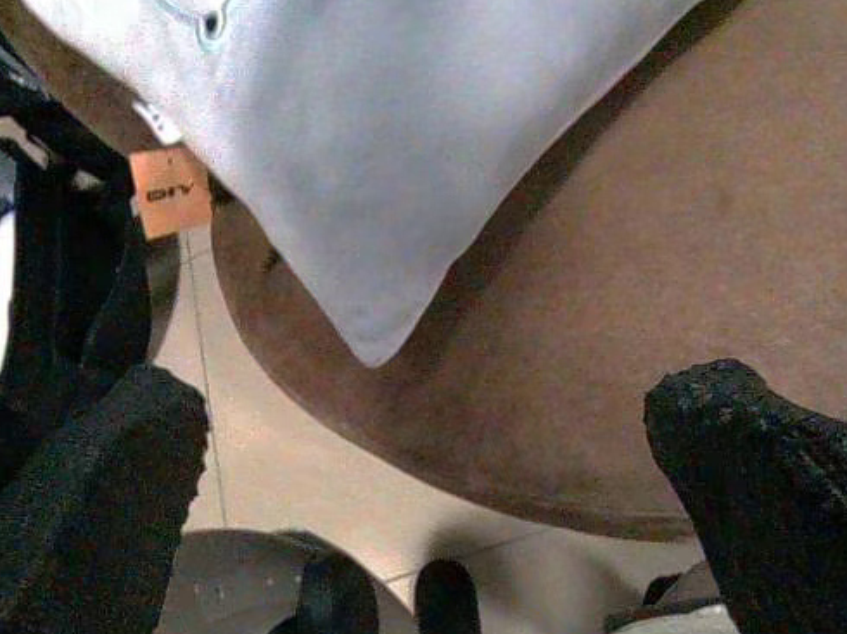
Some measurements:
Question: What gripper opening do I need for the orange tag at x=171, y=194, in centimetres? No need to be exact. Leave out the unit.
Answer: 4

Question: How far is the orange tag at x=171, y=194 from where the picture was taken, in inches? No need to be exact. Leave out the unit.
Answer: 16

